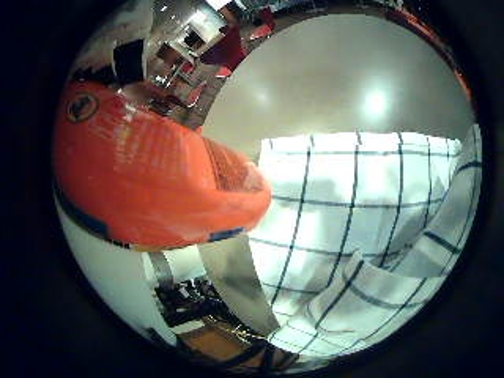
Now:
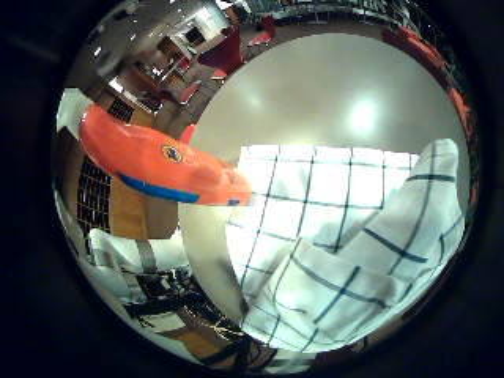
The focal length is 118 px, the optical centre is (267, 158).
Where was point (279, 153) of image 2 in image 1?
[310, 145]
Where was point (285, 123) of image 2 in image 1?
[313, 107]
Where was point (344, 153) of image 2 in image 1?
[391, 140]
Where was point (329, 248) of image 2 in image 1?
[378, 256]
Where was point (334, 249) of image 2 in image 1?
[383, 257]
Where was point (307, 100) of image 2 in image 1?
[333, 78]
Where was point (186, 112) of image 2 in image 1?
[195, 114]
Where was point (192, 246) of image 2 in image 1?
[212, 259]
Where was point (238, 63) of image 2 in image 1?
[241, 58]
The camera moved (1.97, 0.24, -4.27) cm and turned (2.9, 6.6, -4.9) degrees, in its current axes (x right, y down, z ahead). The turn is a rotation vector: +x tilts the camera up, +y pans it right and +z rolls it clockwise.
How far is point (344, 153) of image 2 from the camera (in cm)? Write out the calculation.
Same point in image 1: (391, 140)
Lens distortion: too large to triangulate
Depth ≈ 15.1 cm
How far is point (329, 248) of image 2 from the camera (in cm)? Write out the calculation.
Same point in image 1: (378, 256)
Lens distortion: too large to triangulate
Depth ≈ 11.7 cm
